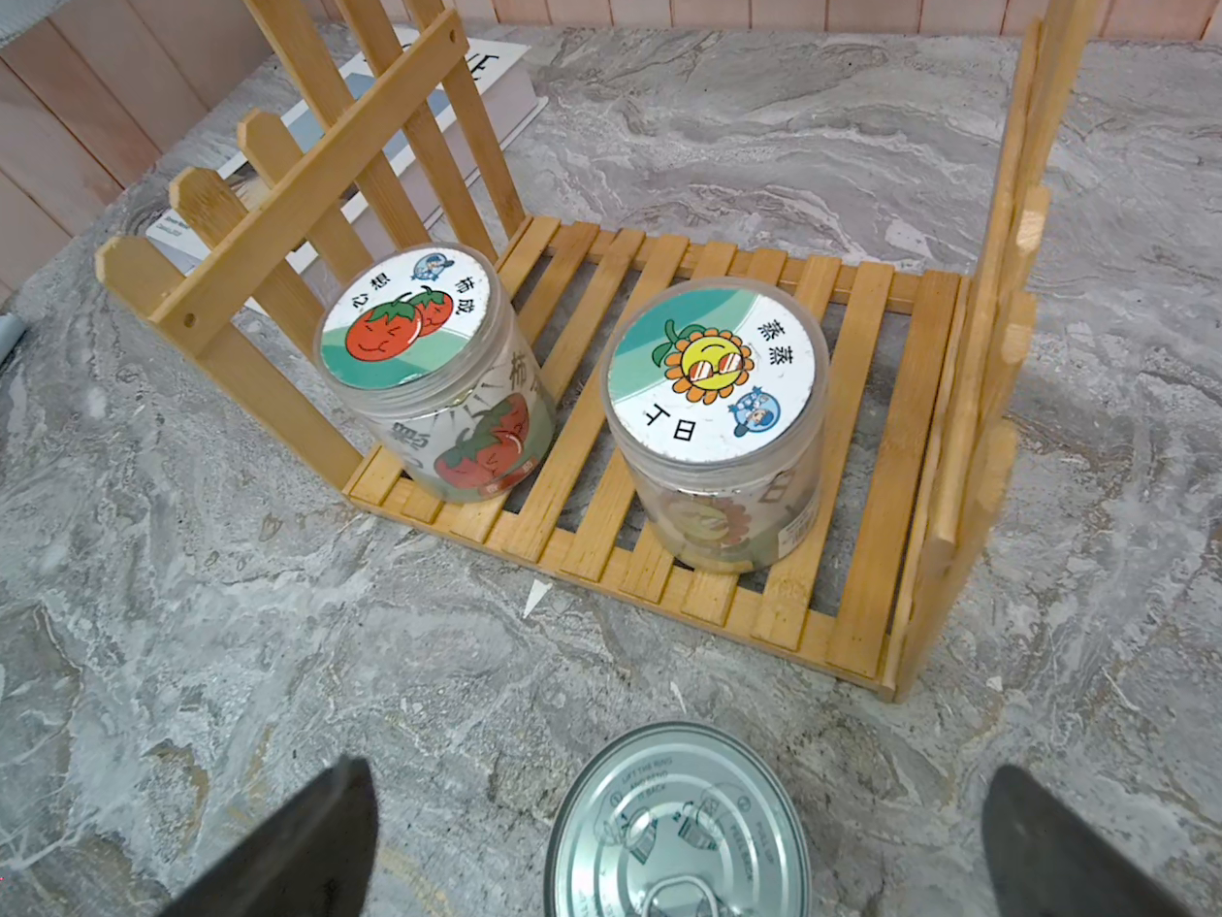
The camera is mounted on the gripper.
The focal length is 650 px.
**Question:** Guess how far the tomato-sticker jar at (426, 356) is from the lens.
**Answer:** Roughly 26.3 centimetres from the viewpoint.

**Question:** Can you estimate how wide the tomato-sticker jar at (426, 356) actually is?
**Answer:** roughly 7.2 centimetres

